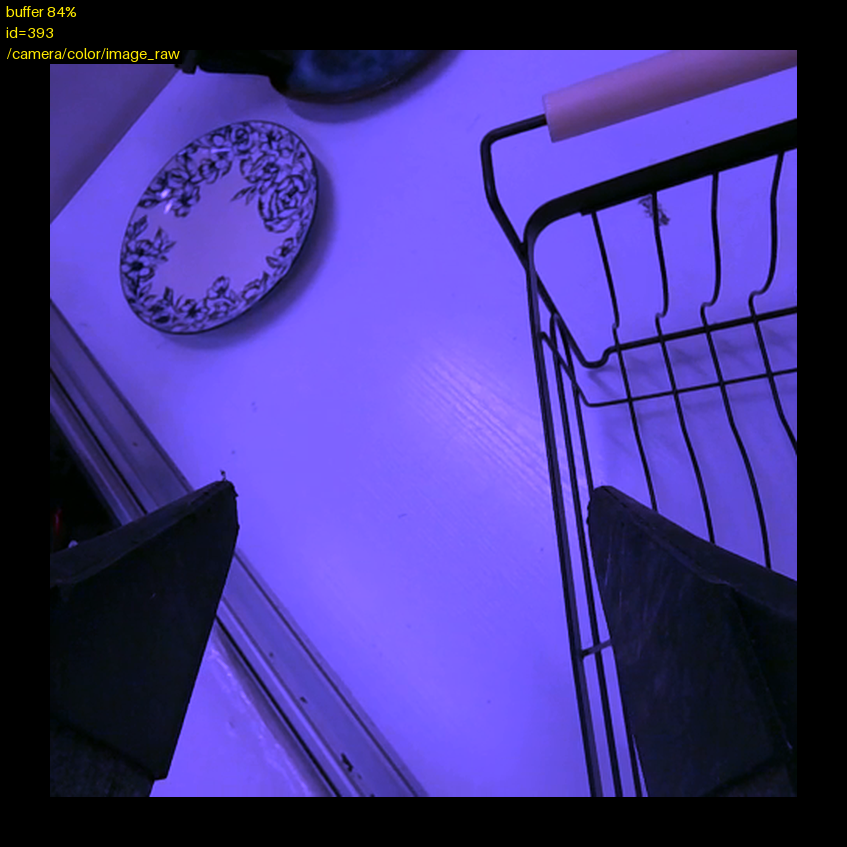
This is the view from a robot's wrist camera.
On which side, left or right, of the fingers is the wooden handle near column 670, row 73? right
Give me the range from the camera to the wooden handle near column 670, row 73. 22.1 cm
